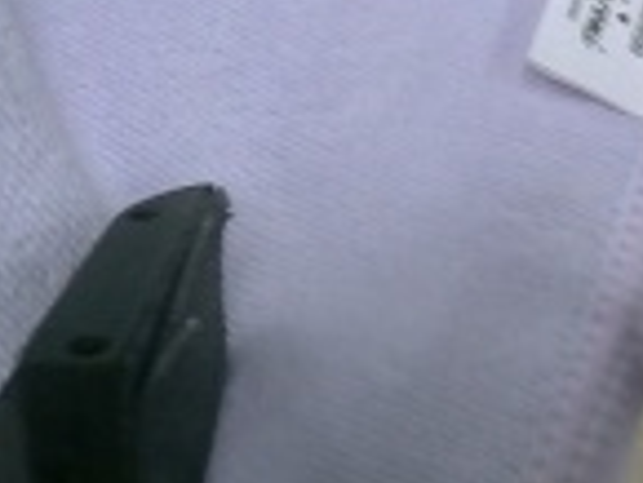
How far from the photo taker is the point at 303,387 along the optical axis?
3.91 inches

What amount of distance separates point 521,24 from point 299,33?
37mm

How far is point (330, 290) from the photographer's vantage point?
0.11 m

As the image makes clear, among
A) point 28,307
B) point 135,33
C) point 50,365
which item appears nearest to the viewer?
point 50,365

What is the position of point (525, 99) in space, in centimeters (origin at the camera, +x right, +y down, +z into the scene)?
(2.9, -2.0, 13.4)

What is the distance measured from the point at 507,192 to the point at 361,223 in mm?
21

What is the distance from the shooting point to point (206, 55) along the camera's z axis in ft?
0.40

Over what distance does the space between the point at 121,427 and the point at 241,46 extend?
0.07 metres

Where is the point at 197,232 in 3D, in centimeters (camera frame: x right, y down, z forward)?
(-1.1, -0.1, 9.1)

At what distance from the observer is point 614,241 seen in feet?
0.38

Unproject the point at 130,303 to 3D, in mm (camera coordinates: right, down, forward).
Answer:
(-15, 5, 77)

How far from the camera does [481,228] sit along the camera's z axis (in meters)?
0.12

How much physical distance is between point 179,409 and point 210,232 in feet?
0.06

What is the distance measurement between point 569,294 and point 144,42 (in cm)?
6.0

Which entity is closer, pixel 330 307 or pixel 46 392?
pixel 46 392

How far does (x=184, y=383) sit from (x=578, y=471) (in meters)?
0.04

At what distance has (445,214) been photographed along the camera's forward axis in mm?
118

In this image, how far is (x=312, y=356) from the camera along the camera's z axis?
10.1 cm

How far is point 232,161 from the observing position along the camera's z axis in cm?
11.5

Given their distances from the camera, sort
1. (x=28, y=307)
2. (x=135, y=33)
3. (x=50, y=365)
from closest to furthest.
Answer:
(x=50, y=365)
(x=28, y=307)
(x=135, y=33)

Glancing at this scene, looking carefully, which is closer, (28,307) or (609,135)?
(28,307)

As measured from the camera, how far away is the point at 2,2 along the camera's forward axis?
10.1 centimetres
